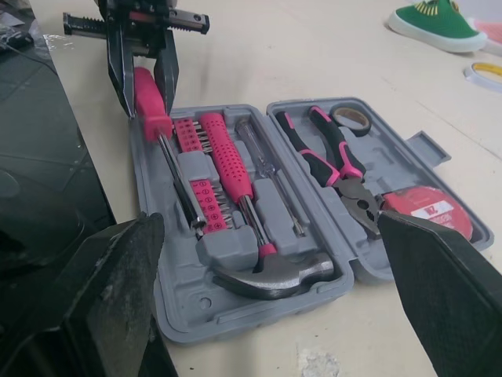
If a grasp were aimed at the exact centre of this view, on which side of the gripper would the pink perforated driver handle be, left or right?
(A) left (B) right
=> A
Suppose the picture is rotated 270 degrees clockwise. Is the pink perforated driver handle then in the top or bottom half?
(A) top (B) bottom
=> B
